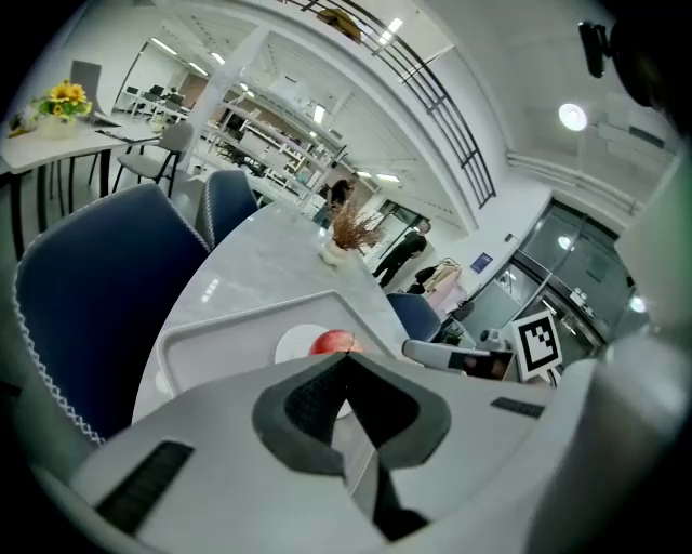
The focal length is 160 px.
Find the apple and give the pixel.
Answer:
[335, 342]

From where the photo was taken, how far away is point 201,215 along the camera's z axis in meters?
0.344

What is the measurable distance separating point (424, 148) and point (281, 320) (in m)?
3.112

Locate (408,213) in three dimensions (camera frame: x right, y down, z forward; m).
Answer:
(2.225, -2.158, 5.359)

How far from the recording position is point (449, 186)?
2555mm

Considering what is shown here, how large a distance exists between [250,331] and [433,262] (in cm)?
432.9

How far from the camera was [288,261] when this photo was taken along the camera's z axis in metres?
0.448

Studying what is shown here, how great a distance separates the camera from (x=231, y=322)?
187 millimetres

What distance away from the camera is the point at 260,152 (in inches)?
69.14

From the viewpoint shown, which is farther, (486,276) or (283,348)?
(486,276)

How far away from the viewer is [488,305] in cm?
270.5

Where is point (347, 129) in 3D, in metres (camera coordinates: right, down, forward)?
(0.069, -3.821, 3.454)

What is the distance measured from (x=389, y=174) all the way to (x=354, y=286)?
15.327ft

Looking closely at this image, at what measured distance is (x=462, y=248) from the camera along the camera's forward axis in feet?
10.935

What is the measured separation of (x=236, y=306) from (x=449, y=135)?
382.8cm

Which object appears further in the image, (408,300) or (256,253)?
(408,300)

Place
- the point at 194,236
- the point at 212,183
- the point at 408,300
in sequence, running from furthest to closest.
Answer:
1. the point at 408,300
2. the point at 212,183
3. the point at 194,236

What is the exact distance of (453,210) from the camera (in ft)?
9.956
